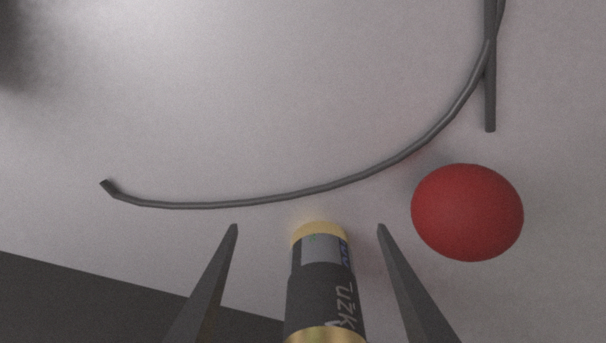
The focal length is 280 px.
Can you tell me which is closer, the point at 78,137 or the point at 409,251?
the point at 78,137

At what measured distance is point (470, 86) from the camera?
0.571ft

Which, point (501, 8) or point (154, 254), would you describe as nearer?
point (501, 8)

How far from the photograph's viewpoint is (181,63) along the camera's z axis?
0.577 ft

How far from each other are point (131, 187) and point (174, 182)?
37 millimetres

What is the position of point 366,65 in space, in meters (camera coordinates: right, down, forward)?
(0.040, -0.067, 0.174)

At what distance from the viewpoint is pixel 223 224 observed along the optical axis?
245 mm

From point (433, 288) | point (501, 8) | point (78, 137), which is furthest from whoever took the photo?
point (433, 288)

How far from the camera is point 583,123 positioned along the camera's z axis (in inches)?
7.53

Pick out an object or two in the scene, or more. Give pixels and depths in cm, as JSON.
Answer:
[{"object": "bottle", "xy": [322, 288], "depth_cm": 18.4}, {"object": "ball", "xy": [467, 212], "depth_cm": 16.1}]

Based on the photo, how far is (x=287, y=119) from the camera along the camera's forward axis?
19.4 cm

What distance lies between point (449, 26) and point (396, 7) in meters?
0.034

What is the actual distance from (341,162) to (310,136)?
32 millimetres

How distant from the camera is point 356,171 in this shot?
21.5 centimetres

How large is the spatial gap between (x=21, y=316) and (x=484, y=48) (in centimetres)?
53.3

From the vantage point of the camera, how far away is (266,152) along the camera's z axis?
208mm

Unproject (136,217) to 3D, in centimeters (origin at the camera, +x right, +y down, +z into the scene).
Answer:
(-14.6, 4.1, 24.3)

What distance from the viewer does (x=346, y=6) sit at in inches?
6.21
